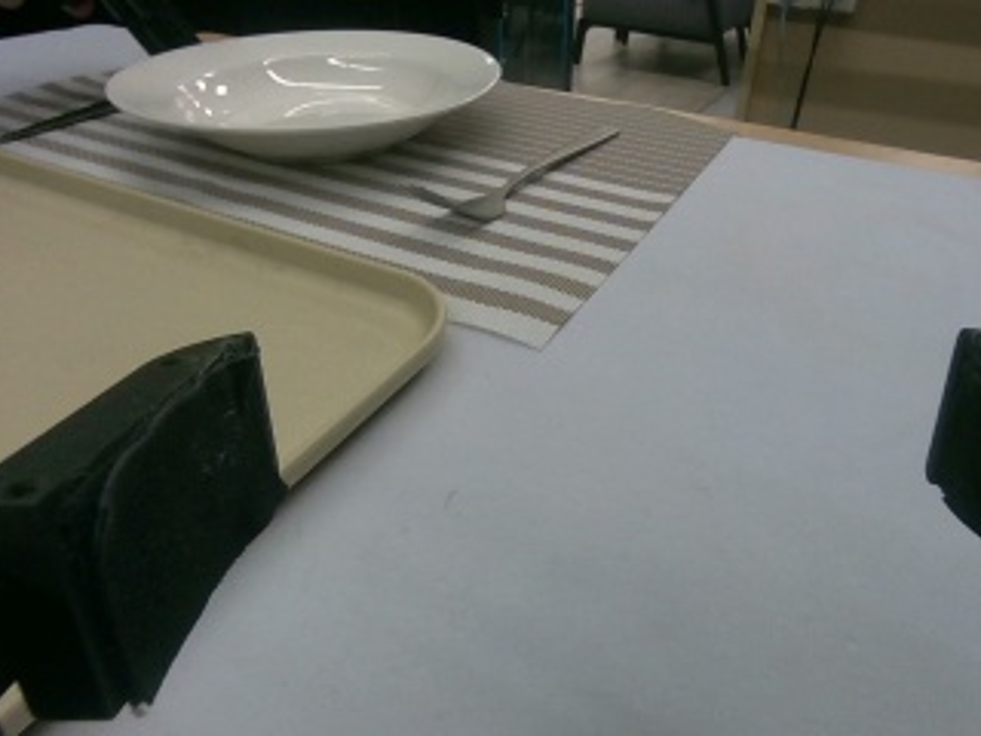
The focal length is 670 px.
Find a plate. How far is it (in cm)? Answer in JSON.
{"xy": [305, 75], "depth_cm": 44.2}
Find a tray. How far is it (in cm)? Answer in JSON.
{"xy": [136, 292], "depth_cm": 25.0}
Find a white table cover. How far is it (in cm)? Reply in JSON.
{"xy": [703, 461], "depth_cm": 19.2}
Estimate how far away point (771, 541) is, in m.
0.170
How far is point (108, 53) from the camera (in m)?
0.538
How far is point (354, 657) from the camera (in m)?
0.144
